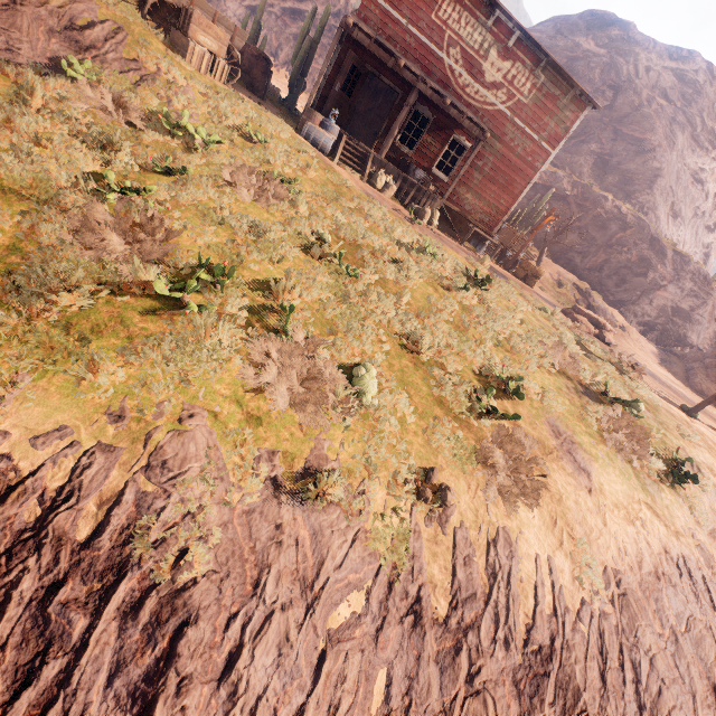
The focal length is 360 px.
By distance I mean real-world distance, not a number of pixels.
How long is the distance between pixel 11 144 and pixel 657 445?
45.6 feet

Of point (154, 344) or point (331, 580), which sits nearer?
point (331, 580)

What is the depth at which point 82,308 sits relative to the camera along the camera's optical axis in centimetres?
410

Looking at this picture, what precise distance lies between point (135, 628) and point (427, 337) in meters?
5.46

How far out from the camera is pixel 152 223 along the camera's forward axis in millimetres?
4891

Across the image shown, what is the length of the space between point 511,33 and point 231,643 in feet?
63.3

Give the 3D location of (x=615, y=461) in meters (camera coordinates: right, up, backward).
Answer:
(5.32, -2.13, -7.38)

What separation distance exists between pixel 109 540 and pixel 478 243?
59.2 feet

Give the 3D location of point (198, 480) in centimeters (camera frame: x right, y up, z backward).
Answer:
(-157, -121, -353)

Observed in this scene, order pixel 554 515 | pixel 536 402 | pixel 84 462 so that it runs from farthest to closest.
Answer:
pixel 536 402, pixel 554 515, pixel 84 462

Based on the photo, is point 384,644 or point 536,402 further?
point 536,402

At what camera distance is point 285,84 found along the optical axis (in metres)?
31.8

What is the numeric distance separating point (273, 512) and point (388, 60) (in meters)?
14.3

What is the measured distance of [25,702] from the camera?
2676 mm

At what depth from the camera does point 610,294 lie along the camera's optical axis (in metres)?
27.4

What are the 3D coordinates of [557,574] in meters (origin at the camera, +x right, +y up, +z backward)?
(2.78, -3.02, -4.99)

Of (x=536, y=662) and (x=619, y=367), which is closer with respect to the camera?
(x=536, y=662)

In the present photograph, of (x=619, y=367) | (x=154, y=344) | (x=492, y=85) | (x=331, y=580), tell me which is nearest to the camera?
(x=331, y=580)

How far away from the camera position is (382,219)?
970cm

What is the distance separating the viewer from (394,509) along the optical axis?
4332 millimetres

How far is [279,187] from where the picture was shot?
756 centimetres

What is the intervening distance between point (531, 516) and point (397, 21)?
54.1ft

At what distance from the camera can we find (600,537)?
5828mm
